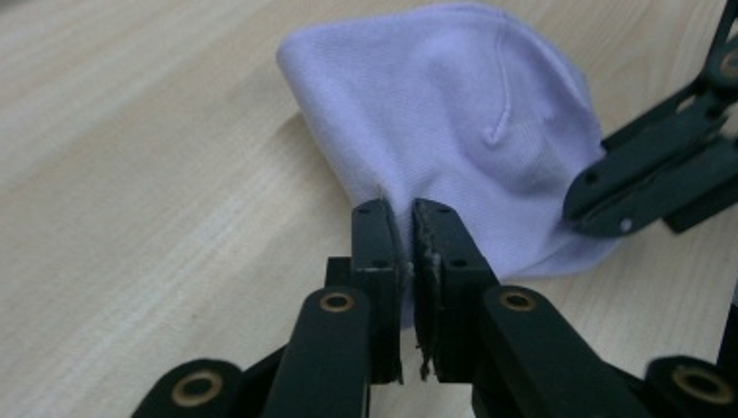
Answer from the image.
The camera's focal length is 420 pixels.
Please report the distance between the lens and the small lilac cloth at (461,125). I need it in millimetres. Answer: Estimated at 134mm.
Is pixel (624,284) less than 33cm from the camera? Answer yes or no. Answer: Yes.
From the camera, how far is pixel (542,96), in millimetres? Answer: It's 142mm away.
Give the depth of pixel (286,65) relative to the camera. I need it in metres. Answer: About 0.102m.
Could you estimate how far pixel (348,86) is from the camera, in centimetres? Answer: Close to 10.5cm.
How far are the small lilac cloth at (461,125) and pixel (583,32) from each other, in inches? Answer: That's roughly 3.9in.
